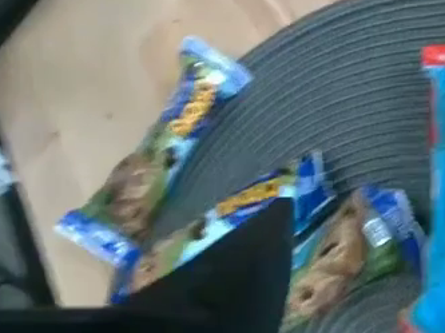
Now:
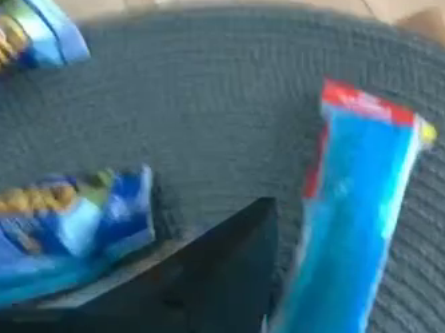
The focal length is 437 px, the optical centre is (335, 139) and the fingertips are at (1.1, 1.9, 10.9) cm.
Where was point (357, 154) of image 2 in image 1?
out of view
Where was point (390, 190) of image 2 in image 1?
out of view
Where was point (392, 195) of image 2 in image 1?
out of view
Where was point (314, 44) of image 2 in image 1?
[406, 15]
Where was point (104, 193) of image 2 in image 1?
[295, 177]
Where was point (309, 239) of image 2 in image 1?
[438, 178]
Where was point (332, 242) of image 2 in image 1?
out of view
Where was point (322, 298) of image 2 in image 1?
out of view
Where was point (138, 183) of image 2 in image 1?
[312, 166]
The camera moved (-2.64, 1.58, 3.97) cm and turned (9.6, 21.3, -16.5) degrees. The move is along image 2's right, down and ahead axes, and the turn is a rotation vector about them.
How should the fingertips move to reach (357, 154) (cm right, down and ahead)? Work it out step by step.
Match in image 1: out of view, so can't triangulate
Estimated depth: about 13.3 cm
Right of the camera = (x - centre x) * depth / focal length = (357 - 335) * 13.3 / 437 = 0.7 cm
Down from the camera = (y - centre y) * depth / focal length = (154 - 139) * 13.3 / 437 = 0.5 cm
From the fingertips = (right, down, depth) - fingertips = (0.7, 0.5, 13.3) - (1.1, 1.9, 10.9) = (-0.4, -1.4, 2.4) cm
Would the fingertips close on that exact spot? no
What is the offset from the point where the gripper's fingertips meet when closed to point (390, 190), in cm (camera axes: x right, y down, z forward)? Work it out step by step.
Match in image 1: out of view, so can't triangulate
Estimated depth: about 13.0 cm
Right of the camera = (x - centre x) * depth / focal length = (390 - 335) * 13.0 / 437 = 1.6 cm
Down from the camera = (y - centre y) * depth / focal length = (190 - 139) * 13.0 / 437 = 1.5 cm
From the fingertips = (right, down, depth) - fingertips = (1.6, 1.5, 13.0) - (1.1, 1.9, 10.9) = (0.5, -0.4, 2.1) cm
Would the fingertips close on that exact spot? no
